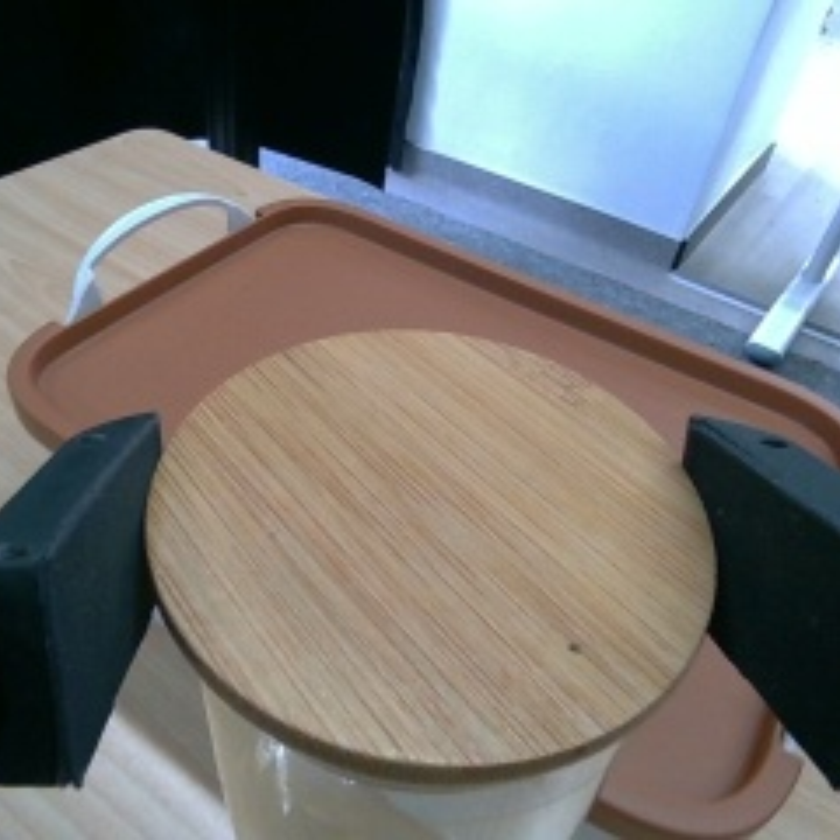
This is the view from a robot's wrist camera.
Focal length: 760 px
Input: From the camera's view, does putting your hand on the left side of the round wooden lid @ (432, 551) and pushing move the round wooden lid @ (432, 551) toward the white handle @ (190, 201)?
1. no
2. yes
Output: 1
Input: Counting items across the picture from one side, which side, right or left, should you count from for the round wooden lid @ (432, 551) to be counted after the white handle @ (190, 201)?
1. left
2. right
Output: 1
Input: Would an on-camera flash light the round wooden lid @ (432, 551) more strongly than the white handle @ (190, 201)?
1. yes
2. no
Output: 1
